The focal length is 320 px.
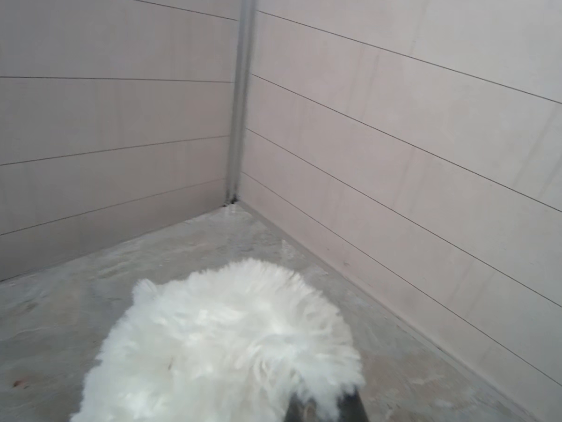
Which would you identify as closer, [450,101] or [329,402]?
[329,402]

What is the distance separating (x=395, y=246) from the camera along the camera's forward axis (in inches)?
25.29

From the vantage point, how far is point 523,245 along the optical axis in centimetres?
47.2

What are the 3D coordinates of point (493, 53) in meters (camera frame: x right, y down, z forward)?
(0.323, -0.223, 0.438)

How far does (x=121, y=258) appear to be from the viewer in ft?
2.241

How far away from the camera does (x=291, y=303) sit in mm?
104

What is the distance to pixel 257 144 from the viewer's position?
2.832 ft

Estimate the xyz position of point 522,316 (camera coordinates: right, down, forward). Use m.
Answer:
(0.421, 0.173, 0.500)

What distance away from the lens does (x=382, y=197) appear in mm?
636

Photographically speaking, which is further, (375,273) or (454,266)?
(375,273)

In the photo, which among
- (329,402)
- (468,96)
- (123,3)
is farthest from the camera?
(123,3)

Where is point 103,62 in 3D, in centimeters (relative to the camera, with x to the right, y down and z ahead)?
(-31.9, -25.6, 61.9)

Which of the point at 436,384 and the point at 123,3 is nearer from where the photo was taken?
the point at 436,384

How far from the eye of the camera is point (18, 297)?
0.583 m

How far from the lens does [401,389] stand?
0.522 meters

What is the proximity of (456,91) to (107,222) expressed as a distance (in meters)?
0.753

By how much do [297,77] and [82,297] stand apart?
1.900 ft

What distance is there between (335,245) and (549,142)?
1.521ft

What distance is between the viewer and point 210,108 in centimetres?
80.6

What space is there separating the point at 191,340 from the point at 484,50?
0.552m

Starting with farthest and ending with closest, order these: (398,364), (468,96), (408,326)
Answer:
(408,326) > (398,364) > (468,96)

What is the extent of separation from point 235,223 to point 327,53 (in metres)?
0.445

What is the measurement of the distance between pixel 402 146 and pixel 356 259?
272mm
